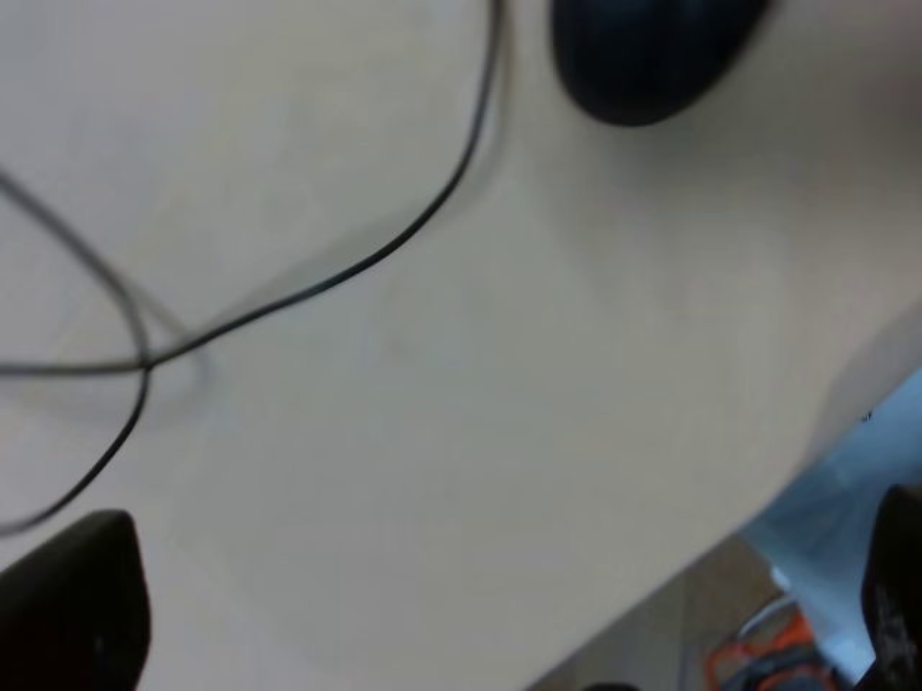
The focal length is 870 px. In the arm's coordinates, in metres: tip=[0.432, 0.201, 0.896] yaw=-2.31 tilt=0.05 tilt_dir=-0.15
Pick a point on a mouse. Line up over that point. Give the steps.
Mouse: pixel (636, 61)
Where the gripper would land: (490, 266)
Gap right in the picture: about 0.040 m
Gap up in the picture: about 0.060 m
Picture right, in the arm's axes = (cos(yaw), sin(yaw)) = (cos(-2.31), sin(-2.31)) = (-0.674, -0.739)
Picture up, in the arm's axes = (-sin(yaw), cos(yaw)) = (0.739, -0.674)
Move = gap right * picture right + gap up * picture up = 0.040 * (-0.674, -0.739) + 0.060 * (0.739, -0.674) = (0.017, -0.070) m
New position = tip + move = (0.432, 0.201) + (0.017, -0.070) = (0.449, 0.131) m
Length of the move = sqrt(0.017^2 + (-0.070)^2) = 0.072 m
Lined up before moving (within 0.02 m)? 0.072 >= 0.02, so no
